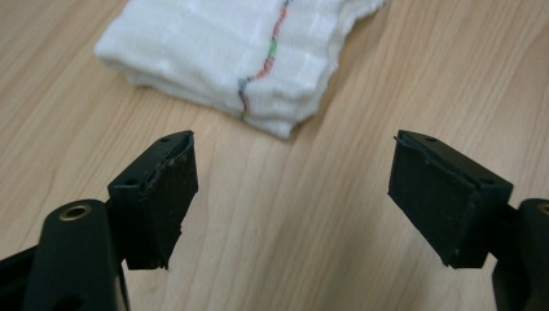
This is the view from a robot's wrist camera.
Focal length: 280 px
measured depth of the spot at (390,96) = 15.1 cm
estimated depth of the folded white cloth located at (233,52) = 15.3 cm
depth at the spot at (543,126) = 13.0 cm
